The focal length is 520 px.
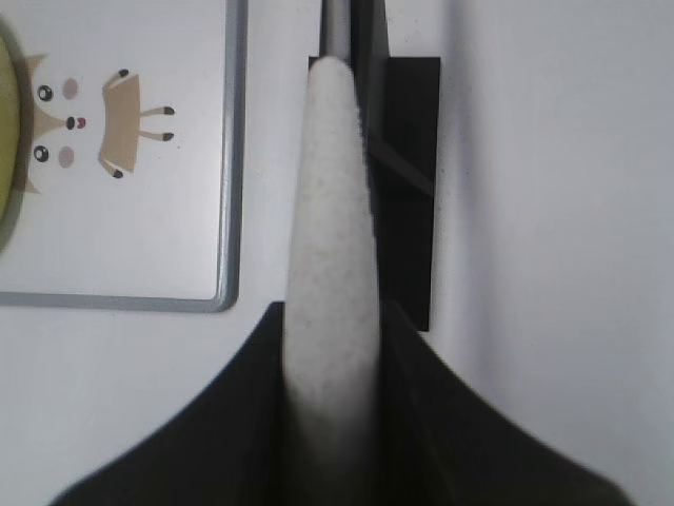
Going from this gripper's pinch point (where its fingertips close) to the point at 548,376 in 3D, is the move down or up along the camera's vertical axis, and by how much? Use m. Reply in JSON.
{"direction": "down", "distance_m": 0.053}

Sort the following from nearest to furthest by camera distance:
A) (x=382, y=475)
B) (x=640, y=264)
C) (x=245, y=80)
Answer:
(x=382, y=475), (x=640, y=264), (x=245, y=80)

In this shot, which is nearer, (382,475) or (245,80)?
(382,475)

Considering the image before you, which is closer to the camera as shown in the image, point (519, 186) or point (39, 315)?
point (519, 186)

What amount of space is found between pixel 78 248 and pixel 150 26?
0.472ft

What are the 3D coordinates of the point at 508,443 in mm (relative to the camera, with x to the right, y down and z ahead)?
(22, 27, 67)

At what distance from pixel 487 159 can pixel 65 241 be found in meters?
0.260

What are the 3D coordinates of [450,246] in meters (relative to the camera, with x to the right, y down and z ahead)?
(0.064, 0.007, 0.298)

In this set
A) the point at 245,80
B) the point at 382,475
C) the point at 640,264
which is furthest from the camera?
the point at 245,80

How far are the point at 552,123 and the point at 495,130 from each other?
31 millimetres

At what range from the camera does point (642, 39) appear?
0.292 metres

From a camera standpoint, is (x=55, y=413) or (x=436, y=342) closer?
(x=436, y=342)

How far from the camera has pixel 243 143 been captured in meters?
0.319

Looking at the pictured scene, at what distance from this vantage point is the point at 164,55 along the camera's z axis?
1.051ft

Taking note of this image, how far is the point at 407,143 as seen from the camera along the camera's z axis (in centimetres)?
29.9

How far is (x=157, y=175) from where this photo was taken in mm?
317

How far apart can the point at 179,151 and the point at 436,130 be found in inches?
6.09

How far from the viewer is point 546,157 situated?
29.4cm

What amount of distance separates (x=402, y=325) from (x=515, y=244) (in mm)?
210

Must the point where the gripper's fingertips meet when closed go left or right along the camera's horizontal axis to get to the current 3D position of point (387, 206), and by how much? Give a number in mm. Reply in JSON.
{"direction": "right", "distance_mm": 29}

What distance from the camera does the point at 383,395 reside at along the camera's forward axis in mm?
94

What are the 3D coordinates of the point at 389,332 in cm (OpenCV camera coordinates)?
(1.0, 1.9, 9.9)

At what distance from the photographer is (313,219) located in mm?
104

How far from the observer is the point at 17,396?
0.327 metres

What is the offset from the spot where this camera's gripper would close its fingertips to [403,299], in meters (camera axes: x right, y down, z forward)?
(0.038, 0.012, 0.174)

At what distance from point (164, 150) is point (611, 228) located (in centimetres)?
26.3

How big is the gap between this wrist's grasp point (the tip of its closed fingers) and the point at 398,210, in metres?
0.183
